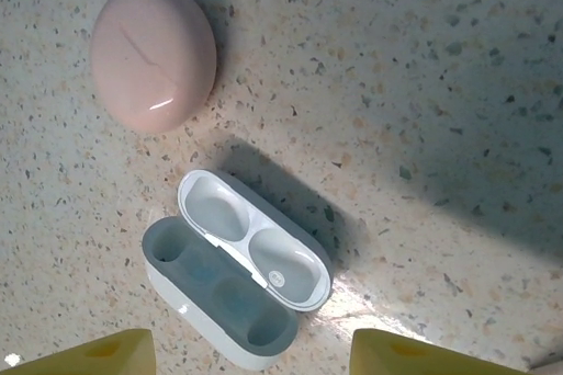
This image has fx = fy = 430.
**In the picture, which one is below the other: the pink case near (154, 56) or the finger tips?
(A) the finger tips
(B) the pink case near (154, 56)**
A

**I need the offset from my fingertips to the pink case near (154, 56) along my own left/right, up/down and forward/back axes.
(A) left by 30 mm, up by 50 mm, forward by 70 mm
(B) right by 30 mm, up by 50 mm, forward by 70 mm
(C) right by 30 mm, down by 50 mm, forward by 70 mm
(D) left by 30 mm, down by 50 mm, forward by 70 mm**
A

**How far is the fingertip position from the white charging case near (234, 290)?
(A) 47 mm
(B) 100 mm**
A

